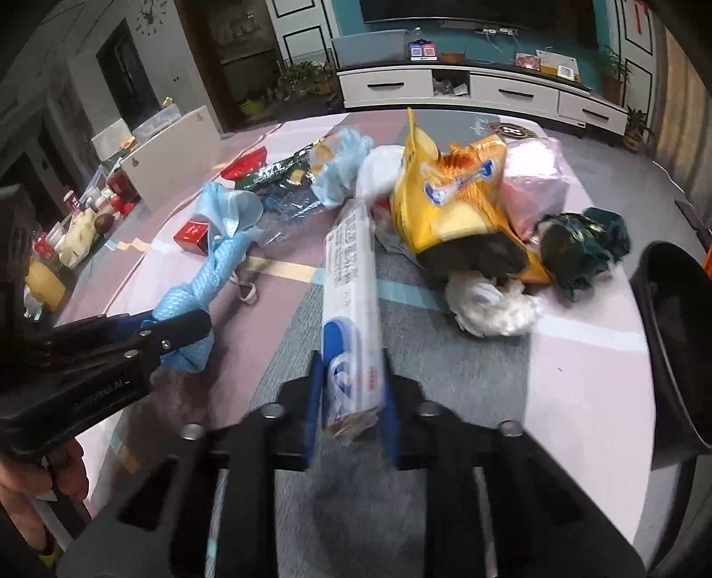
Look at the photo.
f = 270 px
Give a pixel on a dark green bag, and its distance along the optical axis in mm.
(583, 248), 115 millimeters
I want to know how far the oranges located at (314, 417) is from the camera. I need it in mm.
The camera can't see the oranges from here.
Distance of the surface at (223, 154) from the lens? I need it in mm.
Roughly 432 millimeters.
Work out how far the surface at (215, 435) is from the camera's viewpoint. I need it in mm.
The surface at (215, 435) sits about 66 millimeters away.
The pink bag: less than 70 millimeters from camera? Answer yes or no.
no
